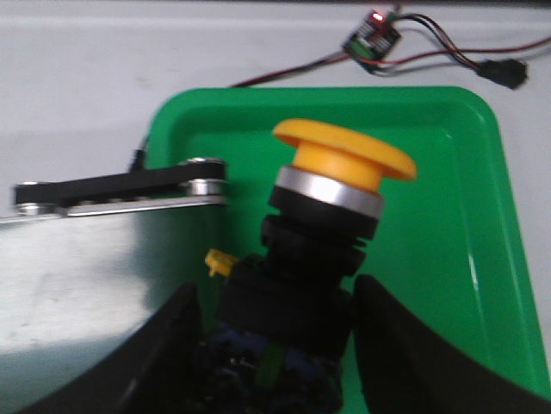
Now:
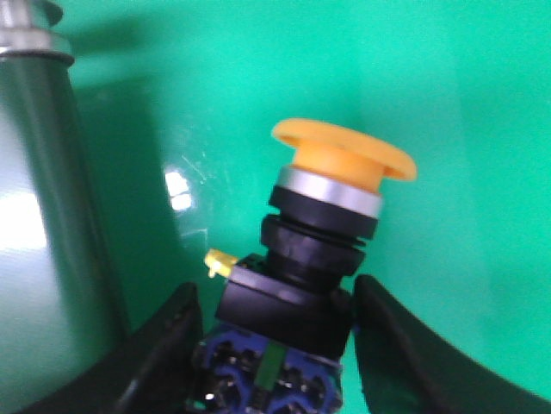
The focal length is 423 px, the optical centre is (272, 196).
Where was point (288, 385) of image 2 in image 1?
moved
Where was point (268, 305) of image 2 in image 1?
moved
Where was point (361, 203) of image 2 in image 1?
moved
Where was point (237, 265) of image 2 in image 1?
moved
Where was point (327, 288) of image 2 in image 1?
on the gripper
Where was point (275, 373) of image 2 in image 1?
moved
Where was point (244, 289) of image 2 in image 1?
moved
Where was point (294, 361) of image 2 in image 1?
moved
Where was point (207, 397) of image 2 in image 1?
on the gripper
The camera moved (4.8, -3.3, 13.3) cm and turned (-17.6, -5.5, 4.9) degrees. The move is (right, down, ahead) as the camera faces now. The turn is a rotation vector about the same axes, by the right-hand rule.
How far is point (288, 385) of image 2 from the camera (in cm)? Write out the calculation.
Match in image 1: it moved, so can't triangulate
Depth ≈ 9.4 cm
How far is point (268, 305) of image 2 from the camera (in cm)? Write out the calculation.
Match in image 1: it moved, so can't triangulate
Depth ≈ 9.9 cm
